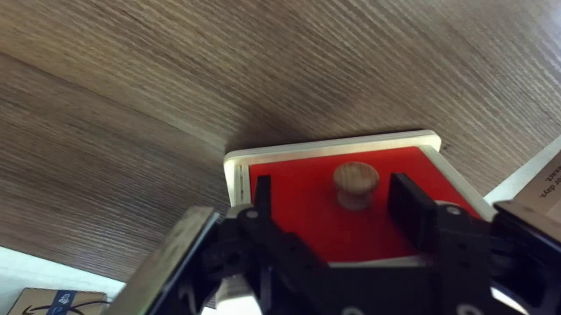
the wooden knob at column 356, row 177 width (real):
2.1 centimetres
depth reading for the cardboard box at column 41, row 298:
105.5 centimetres
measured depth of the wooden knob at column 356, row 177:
17.2 centimetres
